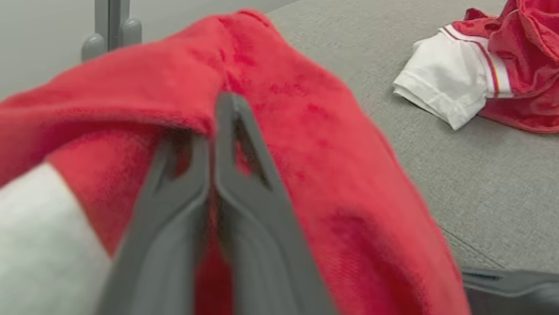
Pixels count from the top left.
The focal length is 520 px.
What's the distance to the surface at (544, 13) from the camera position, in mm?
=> 449 millimetres
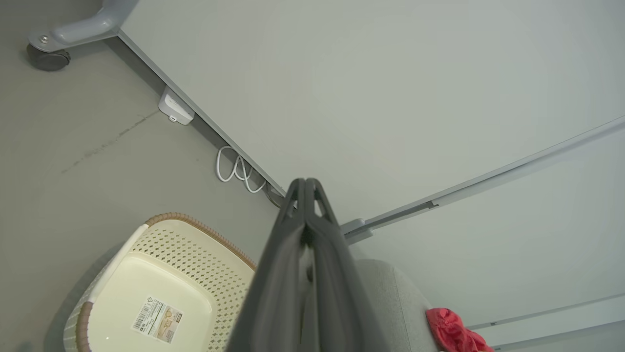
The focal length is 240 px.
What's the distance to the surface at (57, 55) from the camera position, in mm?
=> 447 millimetres
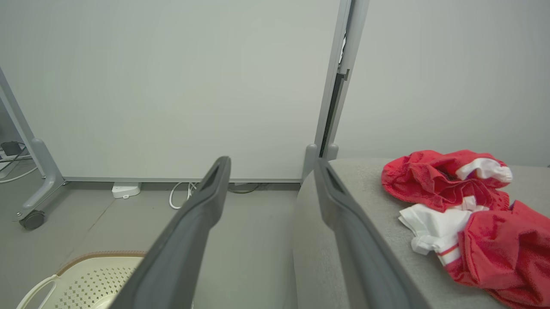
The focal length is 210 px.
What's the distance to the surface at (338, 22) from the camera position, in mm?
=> 559 millimetres
